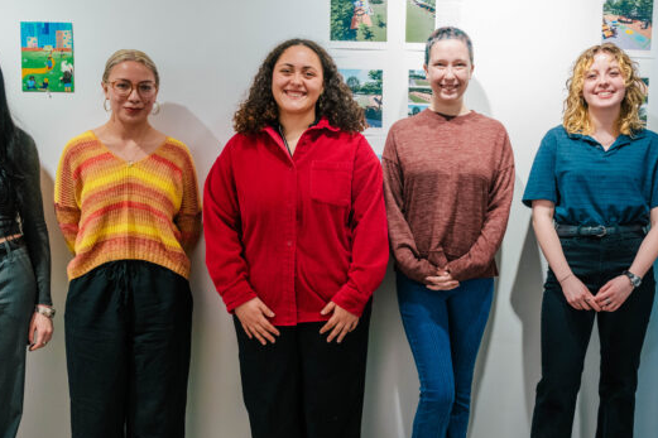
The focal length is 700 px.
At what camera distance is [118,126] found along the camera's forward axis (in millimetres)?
2552

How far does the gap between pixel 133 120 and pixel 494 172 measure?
128 centimetres

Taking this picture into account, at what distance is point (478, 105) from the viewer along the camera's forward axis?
269 cm

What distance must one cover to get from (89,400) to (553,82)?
2.08m

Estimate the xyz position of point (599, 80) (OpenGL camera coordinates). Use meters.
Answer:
(0.95, 0.48, -2.37)

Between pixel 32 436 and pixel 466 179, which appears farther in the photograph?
pixel 32 436

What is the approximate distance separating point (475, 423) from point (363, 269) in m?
0.93

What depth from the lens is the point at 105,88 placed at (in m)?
2.52

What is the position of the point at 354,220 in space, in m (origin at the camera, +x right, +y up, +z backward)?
(0.09, 0.00, -2.44)

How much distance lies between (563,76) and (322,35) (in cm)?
96

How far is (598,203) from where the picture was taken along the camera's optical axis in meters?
2.37

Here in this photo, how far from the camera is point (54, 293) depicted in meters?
2.79

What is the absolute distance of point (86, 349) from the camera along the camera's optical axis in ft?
8.15

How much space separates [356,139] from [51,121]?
1.18m

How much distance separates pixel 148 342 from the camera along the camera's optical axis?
98.3 inches

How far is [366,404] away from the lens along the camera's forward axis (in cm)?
280

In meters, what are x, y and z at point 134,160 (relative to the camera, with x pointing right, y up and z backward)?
(-0.67, 0.20, -2.51)

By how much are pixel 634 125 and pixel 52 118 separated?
84.5 inches

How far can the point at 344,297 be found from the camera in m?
2.36
